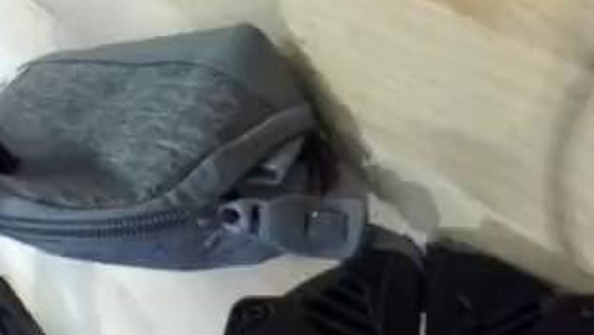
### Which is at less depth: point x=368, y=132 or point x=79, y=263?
Point x=368, y=132

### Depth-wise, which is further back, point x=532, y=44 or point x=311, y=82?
Point x=311, y=82

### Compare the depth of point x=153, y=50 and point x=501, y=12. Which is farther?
Point x=153, y=50

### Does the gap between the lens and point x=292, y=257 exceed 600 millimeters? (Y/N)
N

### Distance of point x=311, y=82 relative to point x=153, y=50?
61 millimeters

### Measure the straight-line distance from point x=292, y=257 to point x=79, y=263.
266 millimeters

